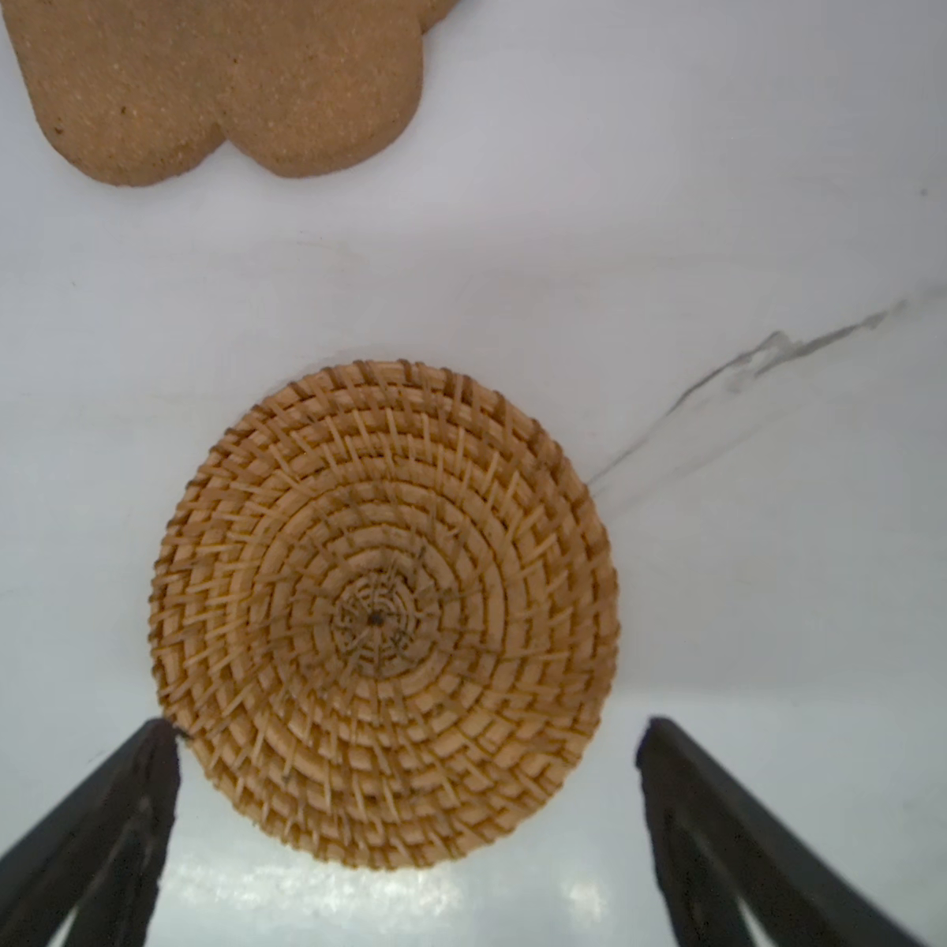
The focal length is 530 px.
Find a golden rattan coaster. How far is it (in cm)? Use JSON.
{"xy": [383, 603], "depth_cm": 11.9}
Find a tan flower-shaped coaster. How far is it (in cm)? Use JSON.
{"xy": [151, 80], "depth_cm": 12.4}
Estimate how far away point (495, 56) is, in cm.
12.8
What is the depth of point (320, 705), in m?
0.119
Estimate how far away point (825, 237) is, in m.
0.125
